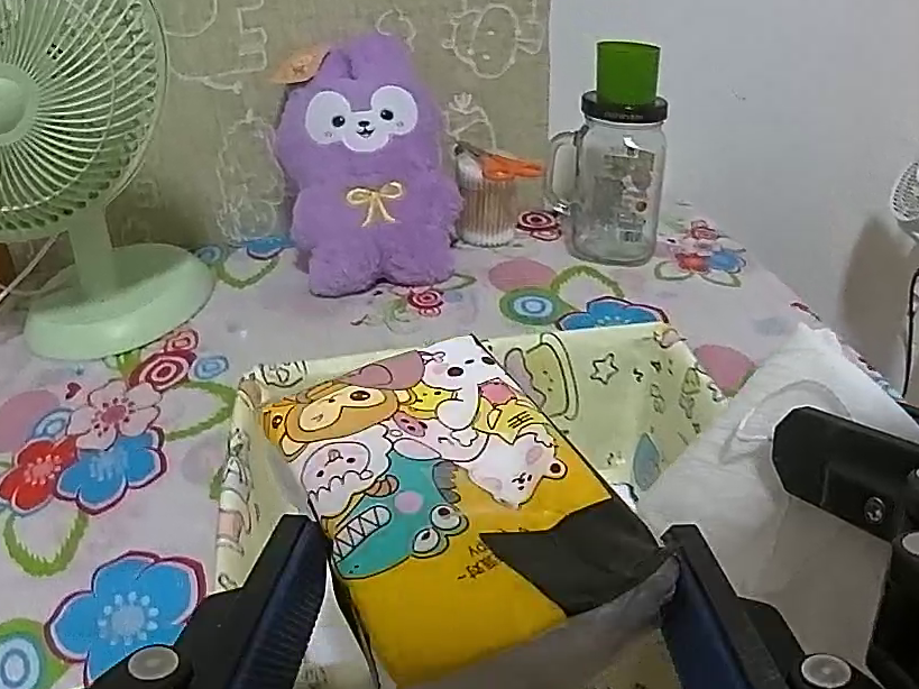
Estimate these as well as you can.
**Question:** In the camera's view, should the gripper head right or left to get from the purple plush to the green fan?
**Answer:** Left

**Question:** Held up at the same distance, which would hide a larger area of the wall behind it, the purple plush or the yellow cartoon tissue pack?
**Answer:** The purple plush

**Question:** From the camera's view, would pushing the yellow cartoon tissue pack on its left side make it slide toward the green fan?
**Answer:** No

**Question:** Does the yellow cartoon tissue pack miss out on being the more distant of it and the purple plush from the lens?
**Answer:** Yes

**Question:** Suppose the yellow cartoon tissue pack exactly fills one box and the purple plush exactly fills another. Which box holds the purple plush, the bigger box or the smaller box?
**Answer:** The bigger box

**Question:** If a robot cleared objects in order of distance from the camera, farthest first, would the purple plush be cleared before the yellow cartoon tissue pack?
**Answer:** Yes

